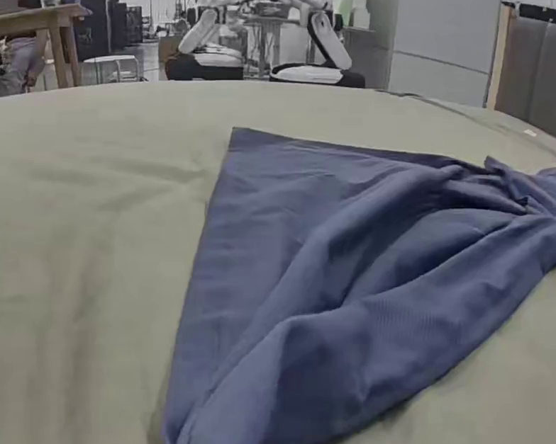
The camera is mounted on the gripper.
the spot at pixel x=186, y=321 distance from viewpoint ... 18.2 cm
camera-to-spot at pixel x=108, y=416 distance ... 13.1 cm
sensor-to-spot at pixel x=163, y=289 distance ... 20.7 cm
